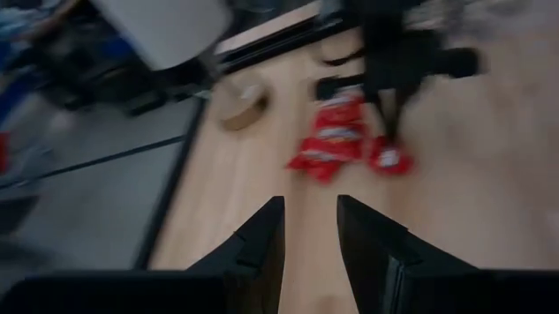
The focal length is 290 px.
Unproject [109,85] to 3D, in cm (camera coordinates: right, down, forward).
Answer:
(-165.3, -68.9, 276.2)

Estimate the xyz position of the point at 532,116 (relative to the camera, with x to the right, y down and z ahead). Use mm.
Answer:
(291, -46, 325)

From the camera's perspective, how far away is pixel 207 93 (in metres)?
0.667

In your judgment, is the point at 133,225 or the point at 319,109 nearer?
the point at 319,109

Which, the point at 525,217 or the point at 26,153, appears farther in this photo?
the point at 26,153

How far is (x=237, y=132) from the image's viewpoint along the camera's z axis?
1.871ft

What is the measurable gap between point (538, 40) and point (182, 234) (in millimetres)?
591

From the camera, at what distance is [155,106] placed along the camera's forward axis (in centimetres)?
286.9

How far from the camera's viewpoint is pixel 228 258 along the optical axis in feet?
0.199

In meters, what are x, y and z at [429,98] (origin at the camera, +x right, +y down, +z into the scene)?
(0.214, -0.084, 0.405)

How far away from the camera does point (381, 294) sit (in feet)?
0.221

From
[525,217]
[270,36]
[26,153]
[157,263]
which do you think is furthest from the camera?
[26,153]

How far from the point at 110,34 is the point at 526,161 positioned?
11.924 ft

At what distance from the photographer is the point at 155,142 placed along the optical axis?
248.3 centimetres

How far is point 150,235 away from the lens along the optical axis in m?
0.493

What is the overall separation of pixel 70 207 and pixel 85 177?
12.87 inches

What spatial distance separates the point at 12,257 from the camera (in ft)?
7.621

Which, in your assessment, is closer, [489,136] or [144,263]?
[489,136]

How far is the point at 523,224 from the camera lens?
27.1cm

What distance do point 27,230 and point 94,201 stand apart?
87.5 cm

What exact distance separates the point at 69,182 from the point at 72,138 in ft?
3.064

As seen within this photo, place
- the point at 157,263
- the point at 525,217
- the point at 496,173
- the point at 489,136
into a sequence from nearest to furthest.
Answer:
the point at 525,217
the point at 496,173
the point at 489,136
the point at 157,263

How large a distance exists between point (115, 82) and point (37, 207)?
4.879 ft
